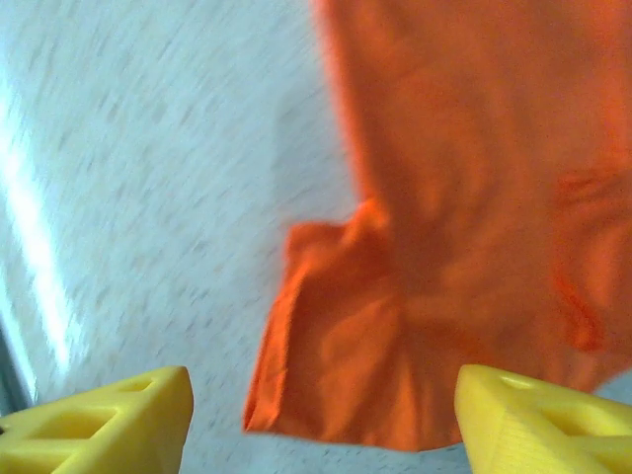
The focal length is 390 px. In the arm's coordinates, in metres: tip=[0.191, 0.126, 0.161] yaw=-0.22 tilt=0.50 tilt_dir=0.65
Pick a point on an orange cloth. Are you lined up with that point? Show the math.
Orange cloth: pixel (484, 251)
Where the gripper would land: (239, 279)
Gap right in the image: about 0.181 m
Gap up in the image: about 0.010 m
Image right, in the arm's axes = (cos(yaw), sin(yaw)) = (cos(-0.22), sin(-0.22)) = (0.976, -0.218)
Image up, in the arm's axes = (-sin(yaw), cos(yaw)) = (0.218, 0.976)
Move = gap right * image right + gap up * image up = 0.181 * (0.976, -0.218) + 0.010 * (0.218, 0.976) = (0.179, -0.030) m
Goal = tip + move = (0.191, 0.126) + (0.179, -0.030) = (0.370, 0.096) m
Length of the move = sqrt(0.179^2 + (-0.030)^2) = 0.181 m
Lined up (within 0.02 m)? 0.181 >= 0.02, so no
